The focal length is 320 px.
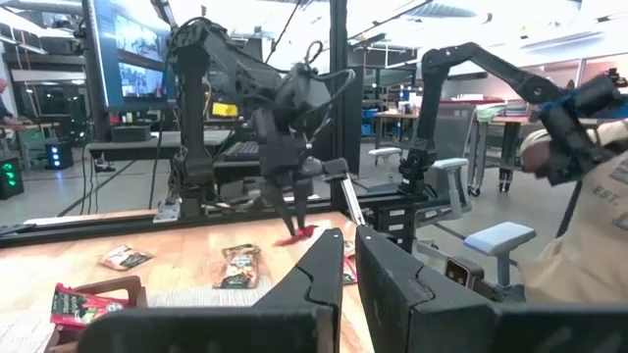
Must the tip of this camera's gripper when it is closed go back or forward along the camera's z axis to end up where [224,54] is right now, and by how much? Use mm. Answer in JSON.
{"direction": "forward", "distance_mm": 405}

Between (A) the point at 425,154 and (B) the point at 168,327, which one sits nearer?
(B) the point at 168,327

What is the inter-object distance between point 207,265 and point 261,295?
145mm

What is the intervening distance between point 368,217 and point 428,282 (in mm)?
821

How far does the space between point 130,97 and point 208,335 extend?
142.6cm

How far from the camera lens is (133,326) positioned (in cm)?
3.5

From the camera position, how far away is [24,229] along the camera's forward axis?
662mm

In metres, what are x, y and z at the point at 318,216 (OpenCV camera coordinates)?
(0.005, 0.091, 0.806)

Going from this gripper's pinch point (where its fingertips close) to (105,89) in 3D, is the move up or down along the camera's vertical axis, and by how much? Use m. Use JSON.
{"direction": "up", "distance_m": 0.332}

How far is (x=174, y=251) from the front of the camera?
1.991 feet

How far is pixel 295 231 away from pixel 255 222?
0.307 meters

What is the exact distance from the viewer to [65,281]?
0.495 meters

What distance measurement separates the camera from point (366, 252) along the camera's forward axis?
0.087 metres

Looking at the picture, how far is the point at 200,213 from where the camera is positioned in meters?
0.758

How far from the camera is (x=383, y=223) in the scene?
88.9cm

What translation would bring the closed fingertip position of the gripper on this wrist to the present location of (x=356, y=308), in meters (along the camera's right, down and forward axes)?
(0.044, 0.155, 0.320)

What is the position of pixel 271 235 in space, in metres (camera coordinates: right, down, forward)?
(-0.097, 0.119, 0.682)

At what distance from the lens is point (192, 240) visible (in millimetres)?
653

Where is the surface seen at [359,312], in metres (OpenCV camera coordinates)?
(0.057, 0.175, 0.419)

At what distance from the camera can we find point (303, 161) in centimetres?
45.1

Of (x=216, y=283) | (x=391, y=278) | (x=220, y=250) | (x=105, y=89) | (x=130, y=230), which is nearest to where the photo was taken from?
(x=391, y=278)

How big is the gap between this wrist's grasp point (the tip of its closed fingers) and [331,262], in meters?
0.034

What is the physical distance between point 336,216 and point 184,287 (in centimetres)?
41.4

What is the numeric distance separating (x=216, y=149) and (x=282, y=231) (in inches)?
25.49

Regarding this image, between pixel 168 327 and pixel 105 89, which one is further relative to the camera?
pixel 105 89

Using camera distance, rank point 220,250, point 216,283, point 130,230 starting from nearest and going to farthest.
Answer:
1. point 216,283
2. point 220,250
3. point 130,230
